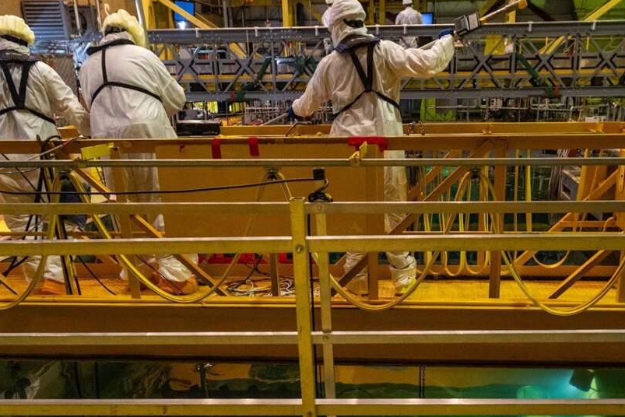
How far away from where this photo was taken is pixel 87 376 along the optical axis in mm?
5854

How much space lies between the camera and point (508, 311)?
389cm

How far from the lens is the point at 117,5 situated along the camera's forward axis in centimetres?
1889

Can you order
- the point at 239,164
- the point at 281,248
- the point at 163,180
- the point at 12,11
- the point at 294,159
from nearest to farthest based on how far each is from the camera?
the point at 281,248
the point at 239,164
the point at 294,159
the point at 163,180
the point at 12,11

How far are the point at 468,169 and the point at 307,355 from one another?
258 cm

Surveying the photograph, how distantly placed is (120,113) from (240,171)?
1.15 meters

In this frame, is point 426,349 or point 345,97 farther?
point 345,97

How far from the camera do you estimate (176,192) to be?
13.7ft

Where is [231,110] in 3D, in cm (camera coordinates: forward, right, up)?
(1189, -138, 162)

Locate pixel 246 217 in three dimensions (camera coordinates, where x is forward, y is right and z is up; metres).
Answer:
(5.05, -0.50, -0.10)

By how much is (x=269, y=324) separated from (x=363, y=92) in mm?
2037

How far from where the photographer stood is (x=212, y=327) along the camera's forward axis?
413 centimetres

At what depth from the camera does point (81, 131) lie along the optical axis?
570cm

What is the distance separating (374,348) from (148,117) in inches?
102

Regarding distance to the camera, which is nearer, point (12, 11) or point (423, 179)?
point (423, 179)

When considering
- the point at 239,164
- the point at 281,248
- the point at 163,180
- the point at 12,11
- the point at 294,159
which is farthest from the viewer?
the point at 12,11

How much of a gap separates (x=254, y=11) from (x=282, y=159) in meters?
17.0

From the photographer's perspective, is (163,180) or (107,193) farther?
(163,180)

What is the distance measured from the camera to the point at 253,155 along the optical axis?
15.2ft

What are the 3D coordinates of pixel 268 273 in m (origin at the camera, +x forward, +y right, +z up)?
(5.00, -0.33, -0.52)

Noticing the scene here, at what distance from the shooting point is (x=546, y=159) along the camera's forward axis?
3.22 metres

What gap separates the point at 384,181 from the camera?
497 centimetres

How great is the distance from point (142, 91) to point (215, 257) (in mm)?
1396
